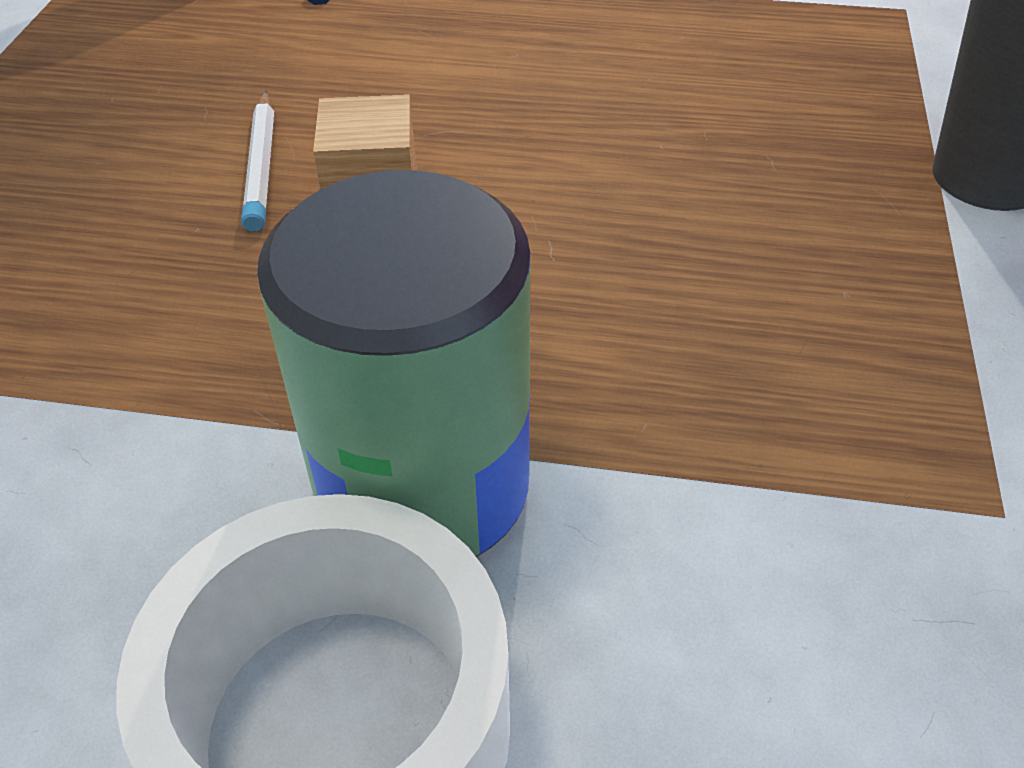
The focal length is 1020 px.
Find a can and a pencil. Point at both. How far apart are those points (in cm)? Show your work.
Can: at (407, 345), depth ≈ 25.4 cm
Pencil: at (258, 166), depth ≈ 46.7 cm
Gap in the image plane ≈ 12.7 cm
Depth gap = 46.7 - 25.4 = 21.3 cm
Distance = √(gap in the image plane² + depth gap²) = √(12.7² + 21.3²) = 24.8 cm
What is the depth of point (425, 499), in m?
0.300
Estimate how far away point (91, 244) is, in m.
0.446
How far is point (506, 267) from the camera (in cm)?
26.8
